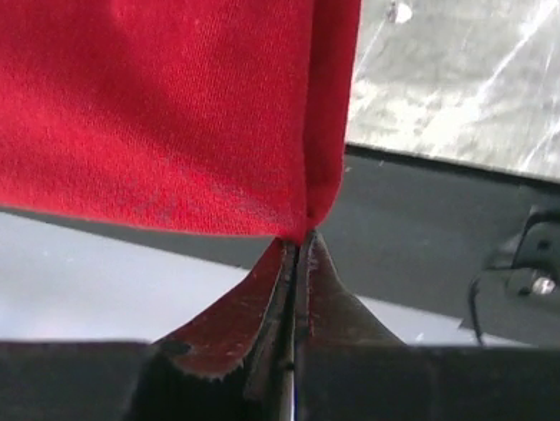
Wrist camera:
depth order the surface at (x=314, y=205) vs the surface at (x=365, y=332) - farther - The surface at (x=314, y=205).
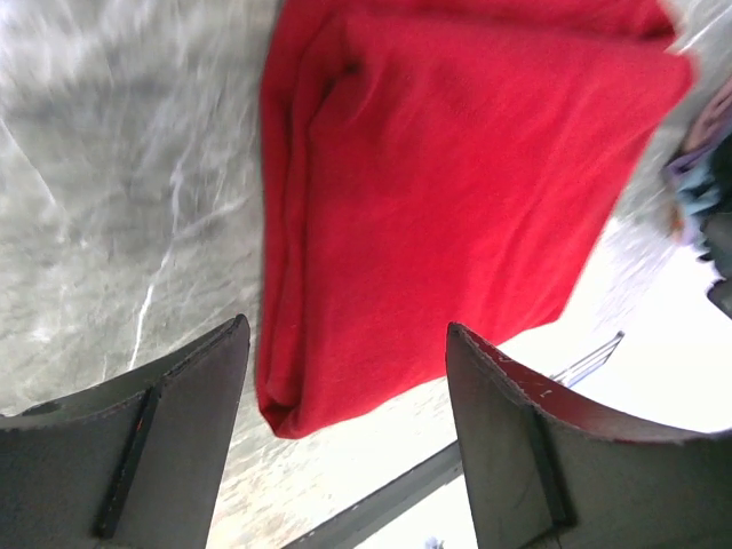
depth order the surface at (x=666, y=240) vs the surface at (x=453, y=494) - farther - The surface at (x=453, y=494).
